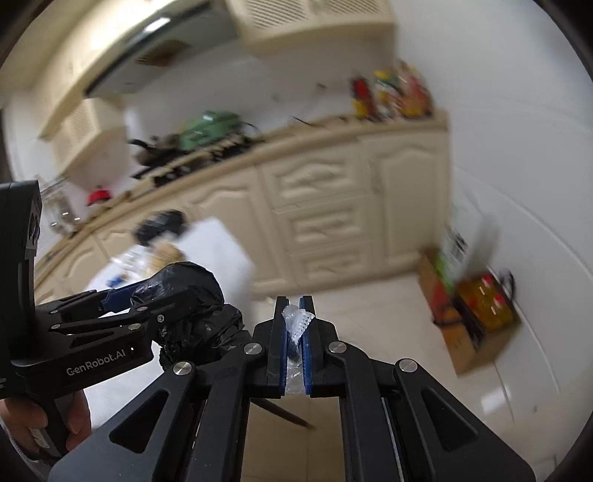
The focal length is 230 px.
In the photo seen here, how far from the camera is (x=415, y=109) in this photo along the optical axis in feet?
2.30

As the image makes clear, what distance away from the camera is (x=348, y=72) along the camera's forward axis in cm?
102.3

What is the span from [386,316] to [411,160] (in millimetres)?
689

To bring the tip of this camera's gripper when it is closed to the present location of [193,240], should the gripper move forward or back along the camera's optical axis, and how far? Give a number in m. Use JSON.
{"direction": "forward", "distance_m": 0.341}

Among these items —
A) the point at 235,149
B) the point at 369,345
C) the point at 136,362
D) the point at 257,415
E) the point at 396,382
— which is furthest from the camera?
the point at 235,149

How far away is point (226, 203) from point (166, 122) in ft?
2.95

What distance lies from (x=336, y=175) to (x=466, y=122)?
55.9 centimetres

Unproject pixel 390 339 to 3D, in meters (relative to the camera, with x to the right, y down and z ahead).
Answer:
(0.424, 0.410, 0.855)

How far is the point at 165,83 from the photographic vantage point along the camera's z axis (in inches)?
41.19

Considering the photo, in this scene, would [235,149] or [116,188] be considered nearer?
[235,149]

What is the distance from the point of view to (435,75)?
0.58 meters

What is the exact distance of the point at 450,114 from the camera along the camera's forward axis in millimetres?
617

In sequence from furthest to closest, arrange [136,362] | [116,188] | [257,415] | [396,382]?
[116,188] > [257,415] > [136,362] > [396,382]

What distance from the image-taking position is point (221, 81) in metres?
1.07

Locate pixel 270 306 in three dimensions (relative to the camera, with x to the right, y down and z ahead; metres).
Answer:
(-0.117, 0.338, 1.202)

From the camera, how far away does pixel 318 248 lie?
1.03 m

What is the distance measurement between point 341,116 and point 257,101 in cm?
49.7

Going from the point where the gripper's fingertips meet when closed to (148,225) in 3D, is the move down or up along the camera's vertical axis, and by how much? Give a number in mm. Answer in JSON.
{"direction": "up", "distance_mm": 81}

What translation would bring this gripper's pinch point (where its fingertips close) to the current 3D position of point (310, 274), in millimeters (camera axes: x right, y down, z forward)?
(89, 114, 985)

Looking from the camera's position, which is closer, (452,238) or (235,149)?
(452,238)

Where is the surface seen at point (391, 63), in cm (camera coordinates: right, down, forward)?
(60.0, -108.4, 95.0)

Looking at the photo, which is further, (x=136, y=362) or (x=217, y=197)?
(x=217, y=197)

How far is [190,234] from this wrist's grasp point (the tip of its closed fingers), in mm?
455

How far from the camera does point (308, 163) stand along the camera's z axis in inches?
32.07

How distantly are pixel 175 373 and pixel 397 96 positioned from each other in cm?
103.3

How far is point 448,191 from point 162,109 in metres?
1.72

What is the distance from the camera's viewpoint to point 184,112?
1.18 meters
